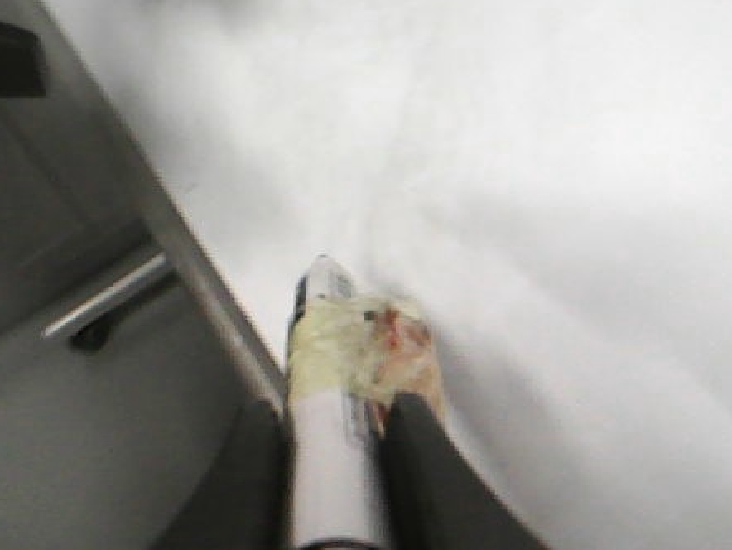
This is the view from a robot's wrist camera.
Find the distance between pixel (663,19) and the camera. 18.7 centimeters
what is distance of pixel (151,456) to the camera 130.7 centimeters
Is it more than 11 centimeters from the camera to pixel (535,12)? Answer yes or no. yes
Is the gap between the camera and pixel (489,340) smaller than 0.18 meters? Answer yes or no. no
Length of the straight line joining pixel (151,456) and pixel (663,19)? 124.3 centimeters
